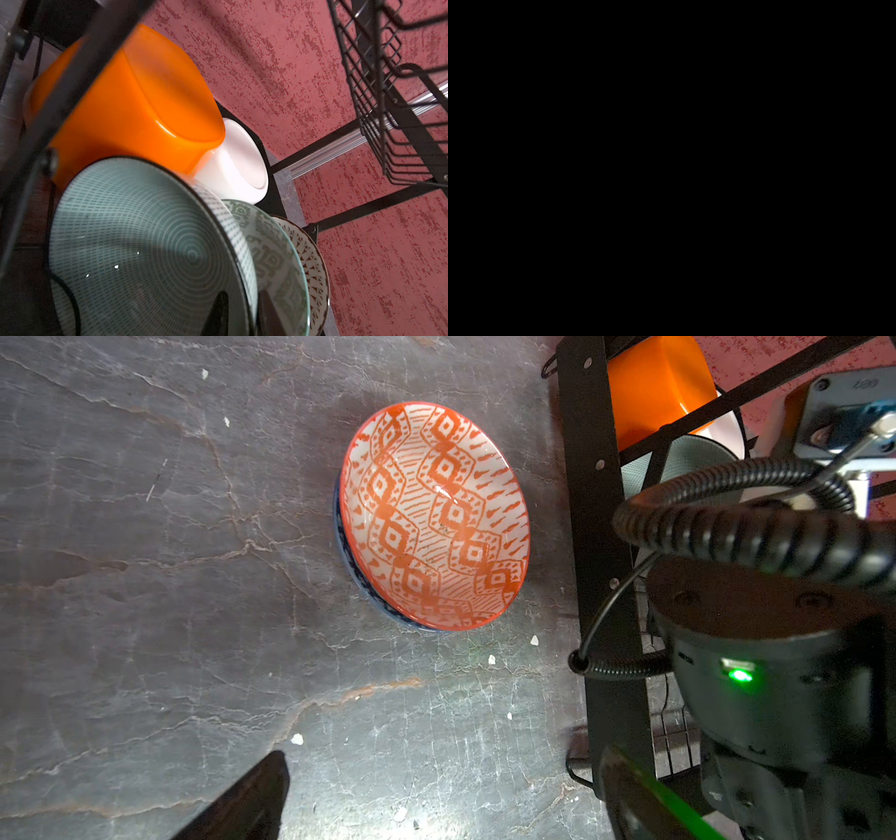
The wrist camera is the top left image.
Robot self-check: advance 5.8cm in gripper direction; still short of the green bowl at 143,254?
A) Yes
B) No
B
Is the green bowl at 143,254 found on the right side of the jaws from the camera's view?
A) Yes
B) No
B
